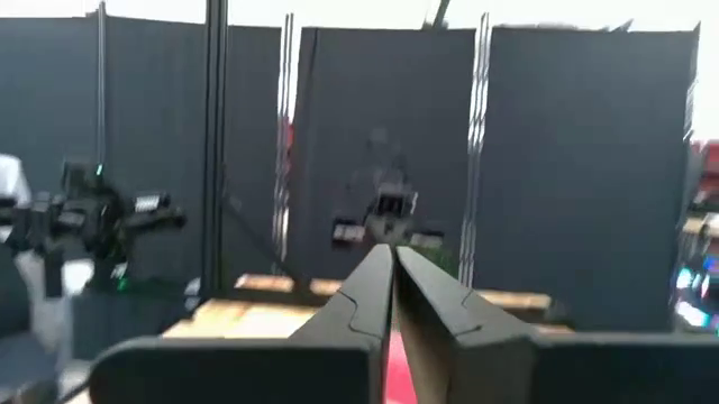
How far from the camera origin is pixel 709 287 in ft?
8.90

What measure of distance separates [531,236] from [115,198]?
1.52 meters

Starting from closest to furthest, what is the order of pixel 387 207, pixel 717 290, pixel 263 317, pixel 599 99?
1. pixel 387 207
2. pixel 263 317
3. pixel 599 99
4. pixel 717 290

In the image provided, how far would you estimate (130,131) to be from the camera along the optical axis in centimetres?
158.9

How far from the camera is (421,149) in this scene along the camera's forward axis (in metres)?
1.61

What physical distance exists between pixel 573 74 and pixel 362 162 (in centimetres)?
96.3

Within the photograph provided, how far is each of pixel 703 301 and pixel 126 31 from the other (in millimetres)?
4066

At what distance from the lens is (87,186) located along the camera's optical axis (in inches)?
28.74

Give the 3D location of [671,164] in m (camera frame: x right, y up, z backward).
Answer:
(1.308, 0.161, -1.507)

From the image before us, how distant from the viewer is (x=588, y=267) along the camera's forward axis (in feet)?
5.14

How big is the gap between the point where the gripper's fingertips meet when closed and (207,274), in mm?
757

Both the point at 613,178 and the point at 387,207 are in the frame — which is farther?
the point at 613,178

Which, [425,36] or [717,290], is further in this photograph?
[717,290]

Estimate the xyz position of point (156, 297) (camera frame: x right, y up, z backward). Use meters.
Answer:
(-0.418, -0.197, -0.752)

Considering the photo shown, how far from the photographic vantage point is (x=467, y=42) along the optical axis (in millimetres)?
1555

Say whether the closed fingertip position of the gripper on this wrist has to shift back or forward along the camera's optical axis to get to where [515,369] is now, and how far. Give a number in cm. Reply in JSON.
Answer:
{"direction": "back", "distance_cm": 6.7}

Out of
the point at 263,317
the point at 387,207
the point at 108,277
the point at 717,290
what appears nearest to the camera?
the point at 387,207

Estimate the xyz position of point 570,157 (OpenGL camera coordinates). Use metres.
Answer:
(0.904, 0.193, -1.544)

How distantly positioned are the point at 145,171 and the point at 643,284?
2.21 meters

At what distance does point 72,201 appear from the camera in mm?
704

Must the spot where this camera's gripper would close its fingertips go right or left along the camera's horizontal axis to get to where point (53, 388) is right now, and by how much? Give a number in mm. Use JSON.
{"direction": "left", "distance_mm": 382}

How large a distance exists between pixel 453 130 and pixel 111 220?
1298mm

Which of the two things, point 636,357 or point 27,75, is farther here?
point 27,75

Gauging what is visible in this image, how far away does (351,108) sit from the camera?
164.4 cm

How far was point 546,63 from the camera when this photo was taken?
1527mm

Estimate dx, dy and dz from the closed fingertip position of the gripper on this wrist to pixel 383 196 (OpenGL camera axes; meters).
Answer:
(0.032, 0.028, -0.494)

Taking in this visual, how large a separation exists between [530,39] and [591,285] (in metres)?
1.09
